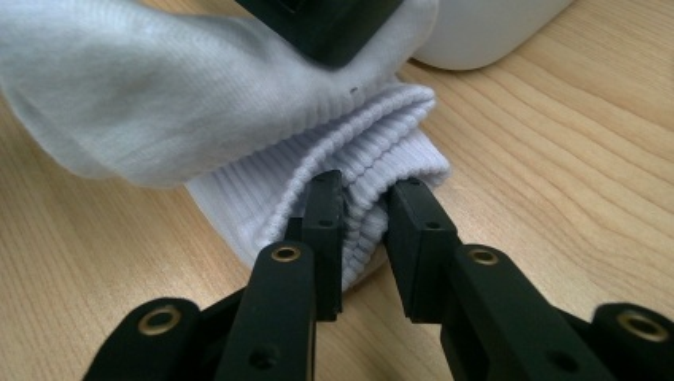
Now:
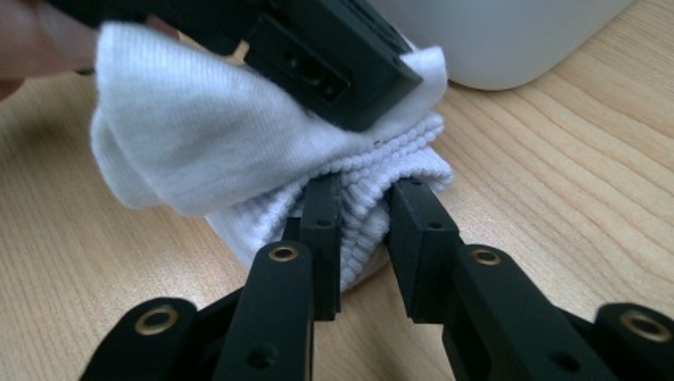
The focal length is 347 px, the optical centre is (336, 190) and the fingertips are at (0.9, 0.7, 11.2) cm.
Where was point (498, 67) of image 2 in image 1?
[463, 46]
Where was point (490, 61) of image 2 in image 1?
[456, 40]
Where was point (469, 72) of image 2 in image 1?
[439, 52]
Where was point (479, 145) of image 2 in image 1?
[451, 121]
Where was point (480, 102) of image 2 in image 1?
[450, 82]
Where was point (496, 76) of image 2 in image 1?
[464, 56]
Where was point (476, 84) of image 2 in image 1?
[445, 65]
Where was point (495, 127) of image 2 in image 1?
[464, 105]
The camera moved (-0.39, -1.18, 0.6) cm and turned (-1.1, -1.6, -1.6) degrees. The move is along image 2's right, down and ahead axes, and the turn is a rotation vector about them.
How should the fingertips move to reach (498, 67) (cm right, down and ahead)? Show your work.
Match in image 1: (463, 46)
Lens distortion: small
With the camera's turn undone = (463, 46) rotated by (1.1, 1.6, 1.6) degrees = (479, 40)
Parallax in y = 40 - 67 = -27 px
Pixels from centre = 40 - 190 = -150 px
Depth = (focal length * move down - pixels from centre * move ahead) / parallax = (347 * (-1.18) - (-150) * 0.6) / (-27) = (-409.46 - (-90)) / (-27) = -319.46 / (-27) = 11.8 cm
Right of the camera = (x - centre x) * depth / focal length = (498 - 336) * 11.8 / 347 = 5.5 cm
Down from the camera = (y - centre y) * depth / focal length = (67 - 190) * 11.8 / 347 = -4.2 cm
Offset = (right, down, depth) - fingertips = (5.5, -4.2, 11.8) - (0.9, 0.7, 11.2) = (4.6, -4.9, 0.6) cm
Between the fingers? no
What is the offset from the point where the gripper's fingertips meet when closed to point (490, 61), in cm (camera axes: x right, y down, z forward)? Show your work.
Match in image 1: (456, 40)
Lens distortion: small
With the camera's turn undone = (456, 40) rotated by (1.1, 1.6, 1.6) degrees = (472, 34)
Parallax in y = 34 - 61 = -27 px
Pixels from centre = 34 - 190 = -156 px
Depth = (focal length * move down - pixels from centre * move ahead) / parallax = (347 * (-1.18) - (-156) * 0.6) / (-27) = (-409.46 - (-93.6)) / (-27) = -315.86 / (-27) = 11.7 cm
Right of the camera = (x - centre x) * depth / focal length = (490 - 336) * 11.7 / 347 = 5.2 cm
Down from the camera = (y - centre y) * depth / focal length = (61 - 190) * 11.7 / 347 = -4.3 cm
Offset = (right, down, depth) - fingertips = (5.2, -4.3, 11.7) - (0.9, 0.7, 11.2) = (4.3, -5.0, 0.5) cm
Between the fingers? no
